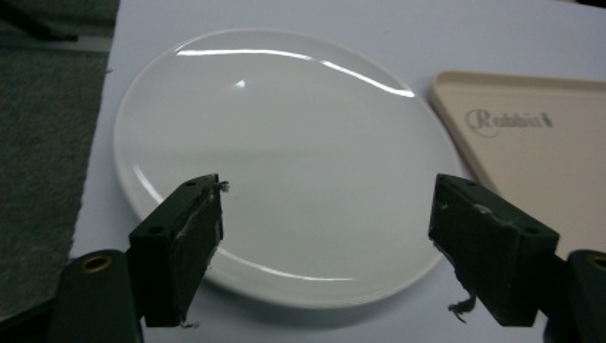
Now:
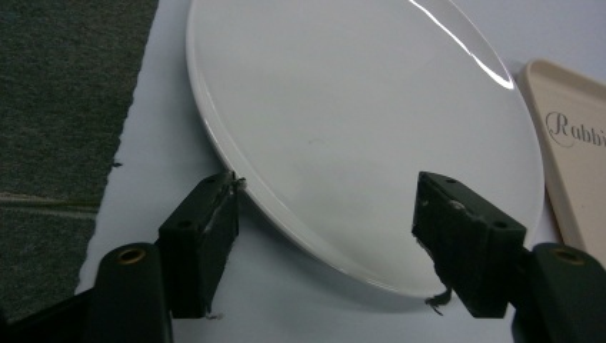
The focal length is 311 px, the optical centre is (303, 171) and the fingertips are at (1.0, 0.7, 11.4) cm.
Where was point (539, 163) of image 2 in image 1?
[454, 158]
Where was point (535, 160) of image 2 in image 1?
[450, 157]
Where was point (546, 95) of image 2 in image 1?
[462, 97]
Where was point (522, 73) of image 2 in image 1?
[430, 86]
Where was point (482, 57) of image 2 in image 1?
[386, 83]
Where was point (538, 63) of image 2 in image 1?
[444, 74]
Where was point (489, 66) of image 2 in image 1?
[395, 88]
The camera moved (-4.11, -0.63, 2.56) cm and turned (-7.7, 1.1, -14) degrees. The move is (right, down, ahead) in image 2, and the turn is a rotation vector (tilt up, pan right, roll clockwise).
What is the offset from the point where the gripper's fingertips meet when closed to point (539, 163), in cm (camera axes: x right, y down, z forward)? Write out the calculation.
In image 1: (454, 158)
Lens distortion: small
Corrected for the turn = (454, 158) rotated by (7.7, -1.1, 14) degrees = (451, 153)
Disparity in x = 451 - 539 = -88 px
Pixels from centre = 451 - 303 = 148 px
Depth = (focal length * move right - pixels from centre * move ahead) / disparity = (311 * (-4.11) - 148 * 2.56) / (-88) = (-1278.21 - 378.88) / (-88) = -1657.09 / (-88) = 18.8 cm
Right of the camera ≈ 14.4 cm
Down from the camera ≈ -0.5 cm
From the fingertips = (right, down, depth) - fingertips = (14.4, -0.5, 18.8) - (1.0, 0.7, 11.4) = (13.4, -1.2, 7.4) cm
Between the fingers? no
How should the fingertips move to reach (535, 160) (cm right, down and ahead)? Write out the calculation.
In image 1: (450, 157)
Lens distortion: small
Corrected for the turn = (450, 157) rotated by (7.7, -1.1, 14) degrees = (448, 151)
Disparity in x = 448 - 535 = -87 px
Pixels from centre = 448 - 303 = 145 px
Depth = (focal length * move right - pixels from centre * move ahead) / disparity = (311 * (-4.11) - 145 * 2.56) / (-87) = (-1278.21 - 371.2) / (-87) = -1649.41 / (-87) = 19.0 cm
Right of the camera = (x - centre x) * depth / focal length = (535 - 303) * 19.0 / 311 = 14.2 cm
Down from the camera = (y - centre y) * depth / focal length = (160 - 171) * 19.0 / 311 = -0.7 cm
From the fingertips = (right, down, depth) - fingertips = (14.2, -0.7, 19.0) - (1.0, 0.7, 11.4) = (13.2, -1.4, 7.6) cm
Between the fingers? no
